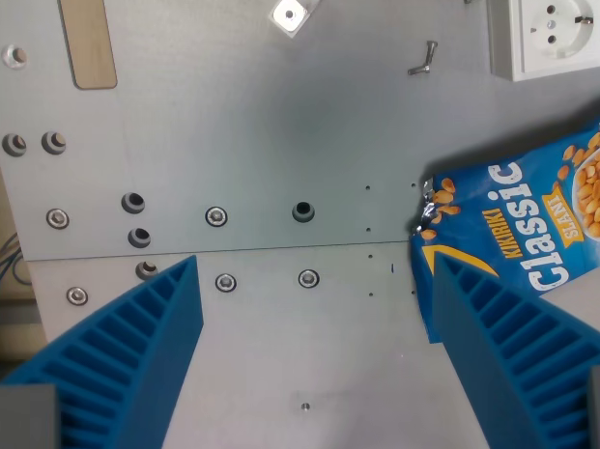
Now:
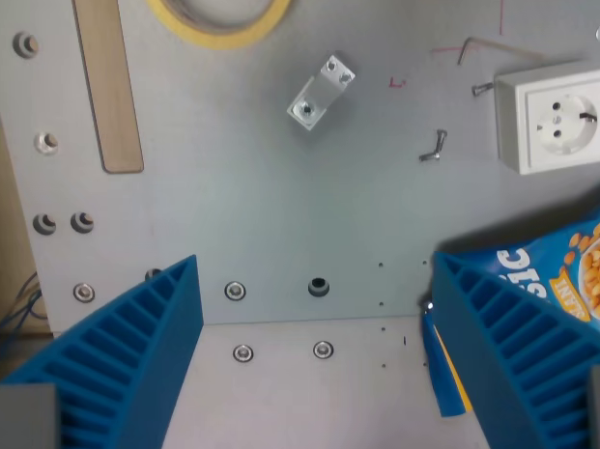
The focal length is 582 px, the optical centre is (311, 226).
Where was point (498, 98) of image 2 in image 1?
[490, 6]
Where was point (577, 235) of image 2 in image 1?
[571, 147]
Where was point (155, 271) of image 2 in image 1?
[132, 196]
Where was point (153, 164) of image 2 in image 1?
[127, 79]
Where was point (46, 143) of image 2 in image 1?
[15, 58]
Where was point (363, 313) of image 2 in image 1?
[350, 240]
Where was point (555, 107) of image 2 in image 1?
[549, 10]
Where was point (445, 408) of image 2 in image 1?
[433, 334]
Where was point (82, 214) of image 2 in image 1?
[54, 135]
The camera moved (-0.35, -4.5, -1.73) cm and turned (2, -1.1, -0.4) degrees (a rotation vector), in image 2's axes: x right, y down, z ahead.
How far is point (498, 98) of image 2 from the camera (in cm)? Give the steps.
Match in image 1: (490, 6)
Lens distortion: small
With the camera's turn undone = (490, 6) rotated by (-2, 1.1, 0.4) degrees = (501, 29)
Parallax in y = 29 - 98 = -69 px
Pixels from centre = 29 - 226 = -197 px
Depth = (focal length × move down - pixels from centre × move ahead) / parallax = (582 × (-4.5) - (-197) × (-1.73)) / (-69) = (-2619 - 340.81) / (-69) = -2959.81 / (-69) = 42.9 cm
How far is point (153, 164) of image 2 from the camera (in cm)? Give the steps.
Match in image 1: (127, 79)
Lens distortion: small
With the camera's turn undone = (127, 79) rotated by (-2, 1.1, 0.4) degrees = (142, 100)
Parallax in y = 100 - 164 = -64 px
Pixels from centre = 100 - 226 = -126 px
Depth = (focal length × move down - pixels from centre × move ahead) / parallax = (582 × (-4.5) - (-126) × (-1.73)) / (-64) = (-2619 - 217.98) / (-64) = -2836.98 / (-64) = 44.3 cm
